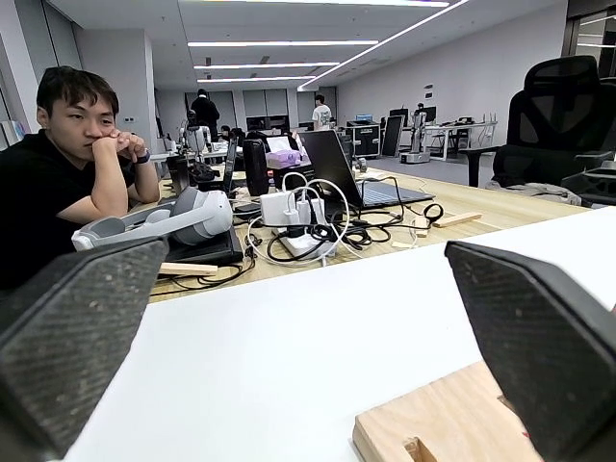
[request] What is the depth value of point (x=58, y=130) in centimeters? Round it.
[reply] The camera is 82 cm from point (x=58, y=130).
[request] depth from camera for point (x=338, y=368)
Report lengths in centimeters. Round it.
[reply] 30 cm.
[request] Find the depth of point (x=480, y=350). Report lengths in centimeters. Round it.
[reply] Approximately 8 cm.
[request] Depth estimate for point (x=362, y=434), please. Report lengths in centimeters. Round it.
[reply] Depth: 21 cm.
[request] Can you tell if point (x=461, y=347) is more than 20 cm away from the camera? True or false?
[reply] true
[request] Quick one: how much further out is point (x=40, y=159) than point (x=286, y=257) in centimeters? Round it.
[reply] It's 23 cm deeper.
